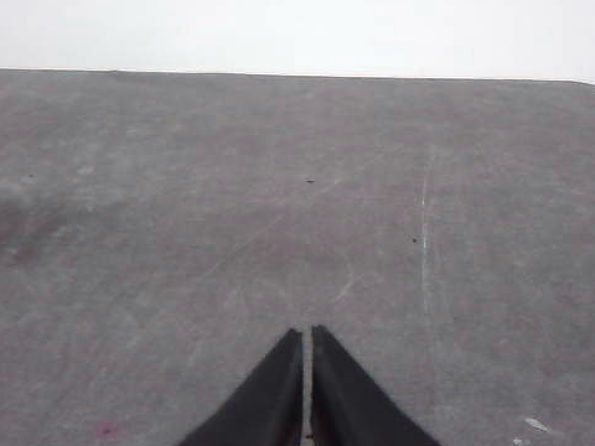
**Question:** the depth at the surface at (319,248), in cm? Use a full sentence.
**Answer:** The surface at (319,248) has a depth from the camera of 38 cm.

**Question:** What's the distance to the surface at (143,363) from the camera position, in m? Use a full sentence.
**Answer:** The distance from the camera to the surface at (143,363) is 0.29 m.

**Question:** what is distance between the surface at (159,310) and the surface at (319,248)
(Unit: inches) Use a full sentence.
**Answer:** The distance from the surface at (159,310) to the surface at (319,248) is 4 in.

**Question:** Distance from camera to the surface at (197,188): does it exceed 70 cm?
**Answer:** No.

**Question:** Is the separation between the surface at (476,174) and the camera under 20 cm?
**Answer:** No.

